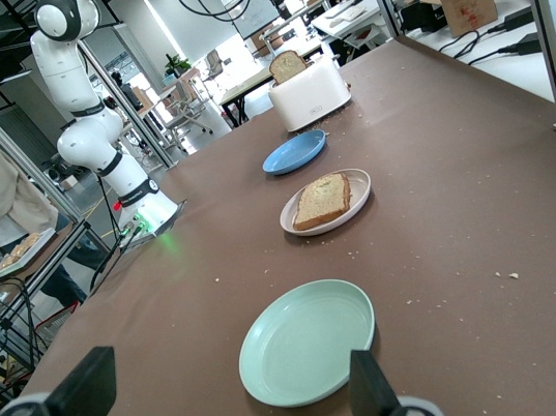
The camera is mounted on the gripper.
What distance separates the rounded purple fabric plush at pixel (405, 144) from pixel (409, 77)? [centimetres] not visible
